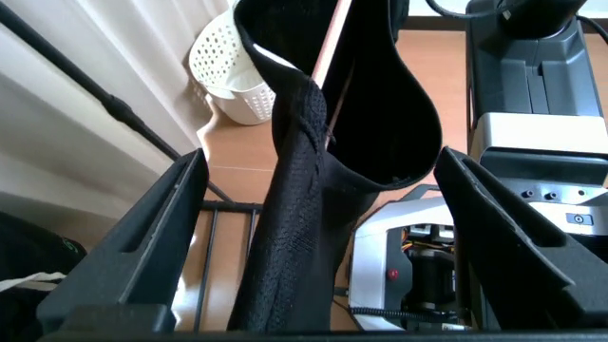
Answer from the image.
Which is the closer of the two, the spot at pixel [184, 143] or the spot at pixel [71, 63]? The spot at pixel [71, 63]
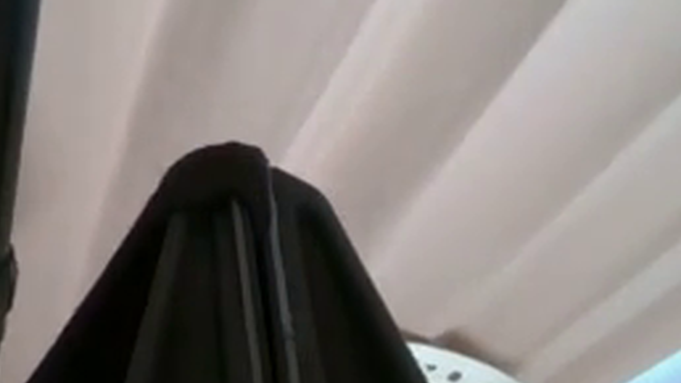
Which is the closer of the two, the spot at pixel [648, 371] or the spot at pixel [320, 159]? The spot at pixel [320, 159]
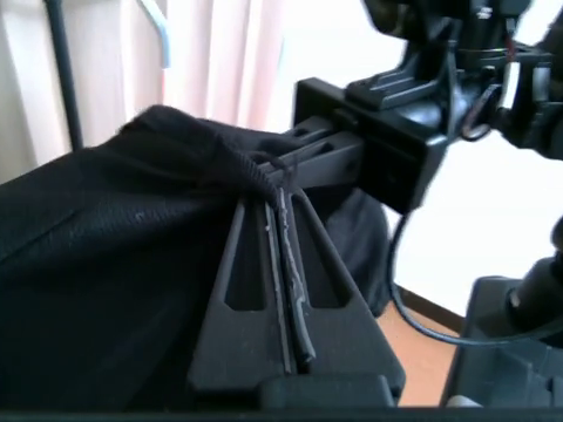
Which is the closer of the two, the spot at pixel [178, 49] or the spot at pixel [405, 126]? The spot at pixel [405, 126]
